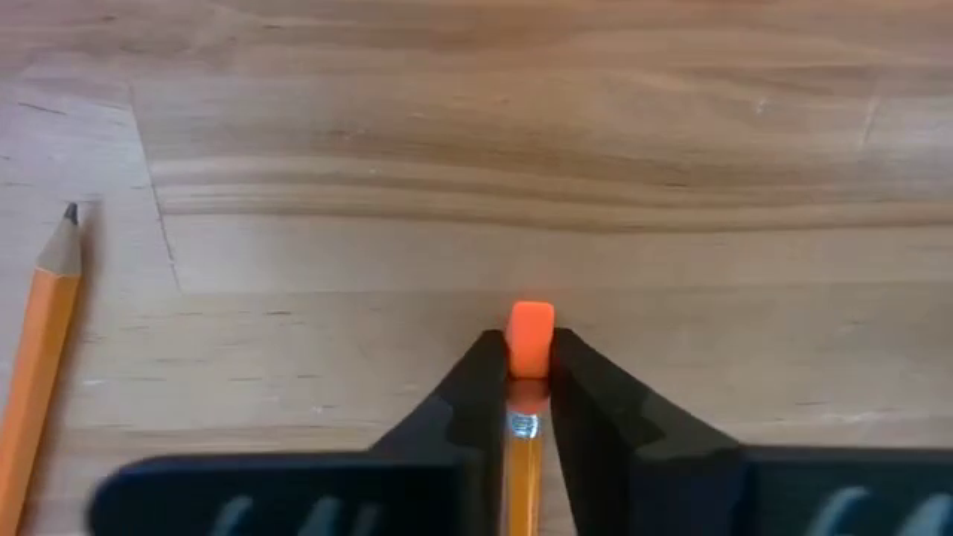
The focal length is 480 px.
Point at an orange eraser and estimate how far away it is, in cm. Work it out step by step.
Position in the image: (530, 326)
Endpoints: (525, 379), (532, 302)
Size in the image = √((532 − 525)² + (379 − 302)²) = 77 px
True size ≈ 1.6 cm
Depth = focal length × true size ÷ size in the image = 480 × 1.6 ÷ 77 = 10.0 cm
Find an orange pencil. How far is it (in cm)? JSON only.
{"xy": [57, 273], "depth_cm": 9.2}
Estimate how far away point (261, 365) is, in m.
0.101
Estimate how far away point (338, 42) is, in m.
0.081
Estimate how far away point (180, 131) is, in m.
0.085
